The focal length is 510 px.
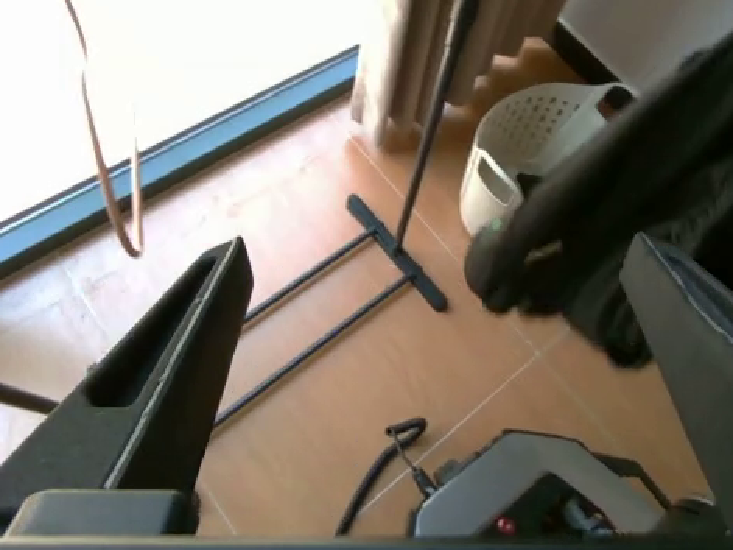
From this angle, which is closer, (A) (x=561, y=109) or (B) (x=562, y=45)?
(A) (x=561, y=109)

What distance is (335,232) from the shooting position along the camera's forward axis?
4.551 ft

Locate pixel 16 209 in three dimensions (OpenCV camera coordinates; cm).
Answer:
(-87.5, -16.4, 132.5)

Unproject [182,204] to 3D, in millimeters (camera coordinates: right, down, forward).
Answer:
(-491, -189, 1399)

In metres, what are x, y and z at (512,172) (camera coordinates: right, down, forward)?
(0.430, -0.301, 1.448)

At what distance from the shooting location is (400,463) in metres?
1.159

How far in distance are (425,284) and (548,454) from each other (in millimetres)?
518

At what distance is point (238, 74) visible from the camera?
1502 mm

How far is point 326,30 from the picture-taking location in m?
1.585

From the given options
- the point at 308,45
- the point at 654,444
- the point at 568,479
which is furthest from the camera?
the point at 308,45

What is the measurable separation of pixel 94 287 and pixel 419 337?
81.6 cm

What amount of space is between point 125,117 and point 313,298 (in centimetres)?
70.2

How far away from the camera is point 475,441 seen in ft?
3.895

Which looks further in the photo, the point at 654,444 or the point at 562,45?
the point at 562,45

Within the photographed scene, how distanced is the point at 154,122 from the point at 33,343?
2.137 ft

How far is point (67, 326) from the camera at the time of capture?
125.1cm

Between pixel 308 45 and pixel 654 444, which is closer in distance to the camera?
pixel 654 444

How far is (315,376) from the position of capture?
4.026 feet

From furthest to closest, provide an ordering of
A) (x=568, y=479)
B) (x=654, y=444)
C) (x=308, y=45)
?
(x=308, y=45) → (x=654, y=444) → (x=568, y=479)

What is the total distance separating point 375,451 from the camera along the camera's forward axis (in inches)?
45.95

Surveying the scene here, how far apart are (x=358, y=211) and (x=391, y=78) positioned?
0.360 metres

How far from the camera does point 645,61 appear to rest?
4.718 ft

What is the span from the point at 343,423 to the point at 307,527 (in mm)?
231
